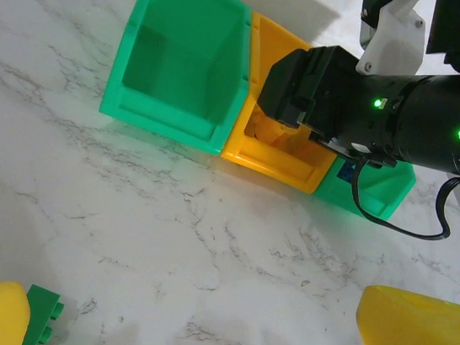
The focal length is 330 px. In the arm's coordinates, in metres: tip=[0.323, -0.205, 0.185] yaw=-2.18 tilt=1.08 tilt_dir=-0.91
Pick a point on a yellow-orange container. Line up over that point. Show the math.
Yellow-orange container: at (286, 165)
Going straight down, the gripper lands at: (75, 340)
Gap right in the image: about 0.180 m
Gap up in the image: about 0.178 m
Image right, in the arm's axes = (cos(yaw), sin(yaw)) = (cos(-2.18), sin(-2.18)) = (-0.572, -0.820)
Image up, in the arm's axes = (-sin(yaw), cos(yaw)) = (0.820, -0.572)
Move = gap right * image right + gap up * image up = 0.180 * (-0.572, -0.820) + 0.178 * (0.820, -0.572) = (0.043, -0.249) m
New position = tip + move = (0.323, -0.205) + (0.043, -0.249) = (0.366, -0.454) m
Length of the move = sqrt(0.043^2 + (-0.249)^2) = 0.253 m
Lined up before moving (within 0.02 m)? 0.253 >= 0.02, so no
